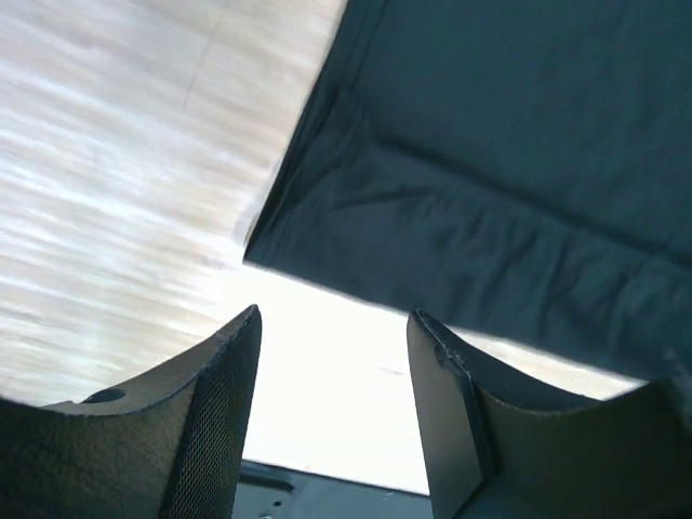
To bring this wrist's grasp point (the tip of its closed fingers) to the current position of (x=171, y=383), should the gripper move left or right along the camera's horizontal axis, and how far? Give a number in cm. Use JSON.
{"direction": "left", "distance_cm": 3.0}

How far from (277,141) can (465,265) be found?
0.144m

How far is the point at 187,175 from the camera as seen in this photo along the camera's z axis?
0.770 ft

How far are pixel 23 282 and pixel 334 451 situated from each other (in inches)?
9.67

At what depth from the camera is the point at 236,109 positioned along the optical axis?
0.224 meters

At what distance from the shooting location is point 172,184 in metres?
0.235

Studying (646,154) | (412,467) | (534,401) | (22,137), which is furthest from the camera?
(412,467)

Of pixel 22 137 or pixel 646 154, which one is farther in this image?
pixel 646 154

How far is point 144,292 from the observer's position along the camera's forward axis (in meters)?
0.260

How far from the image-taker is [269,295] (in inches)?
10.72

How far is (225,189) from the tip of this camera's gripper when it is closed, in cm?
12.7

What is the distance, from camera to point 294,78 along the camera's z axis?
0.222 m

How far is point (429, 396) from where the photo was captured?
0.369ft

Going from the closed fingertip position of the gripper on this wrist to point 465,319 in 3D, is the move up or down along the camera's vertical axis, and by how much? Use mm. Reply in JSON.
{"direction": "down", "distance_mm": 22}

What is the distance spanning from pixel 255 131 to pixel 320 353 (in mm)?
153

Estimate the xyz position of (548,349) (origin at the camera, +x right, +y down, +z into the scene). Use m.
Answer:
(0.154, 0.067, 0.323)

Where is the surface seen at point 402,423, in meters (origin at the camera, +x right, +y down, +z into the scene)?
(0.044, 0.128, 0.336)

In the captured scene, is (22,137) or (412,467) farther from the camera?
(412,467)

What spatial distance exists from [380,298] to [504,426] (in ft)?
0.717

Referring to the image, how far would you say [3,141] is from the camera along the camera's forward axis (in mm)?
215

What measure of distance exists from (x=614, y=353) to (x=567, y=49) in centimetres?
23.3

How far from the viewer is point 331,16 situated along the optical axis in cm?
21.2

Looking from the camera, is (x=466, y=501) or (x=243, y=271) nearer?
(x=466, y=501)

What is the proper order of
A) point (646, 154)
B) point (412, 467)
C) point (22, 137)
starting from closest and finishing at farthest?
point (22, 137) < point (646, 154) < point (412, 467)

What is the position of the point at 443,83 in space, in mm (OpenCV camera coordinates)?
(54, -98, 234)

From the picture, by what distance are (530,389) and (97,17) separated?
239 millimetres

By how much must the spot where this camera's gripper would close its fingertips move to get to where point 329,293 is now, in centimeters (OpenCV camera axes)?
(-0.8, 0.2, 12.8)
